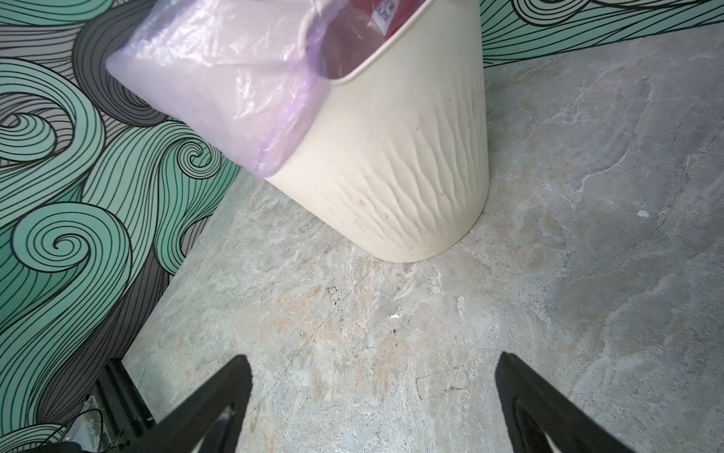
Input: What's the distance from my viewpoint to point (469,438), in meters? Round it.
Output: approx. 0.23 m
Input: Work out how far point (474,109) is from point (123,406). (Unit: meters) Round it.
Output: approx. 0.74 m
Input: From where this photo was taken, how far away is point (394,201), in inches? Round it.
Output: approx. 9 in
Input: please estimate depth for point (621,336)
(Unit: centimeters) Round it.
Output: approx. 22 cm
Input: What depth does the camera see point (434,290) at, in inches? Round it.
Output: approx. 12 in
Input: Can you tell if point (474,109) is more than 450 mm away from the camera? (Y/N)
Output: N
